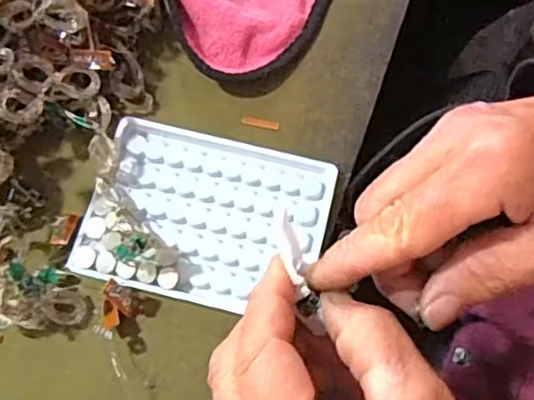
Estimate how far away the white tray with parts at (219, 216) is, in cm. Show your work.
Edge pixels: (94, 188), (323, 245)
True span ≈ 13.0 cm
Span in the image = √((323 - 94)² + (245 - 188)²) = 236 px
Focal length ≈ 650 px
Depth = focal length · true span / span in the image = 650 · 13.0 / 236 = 35.8 cm
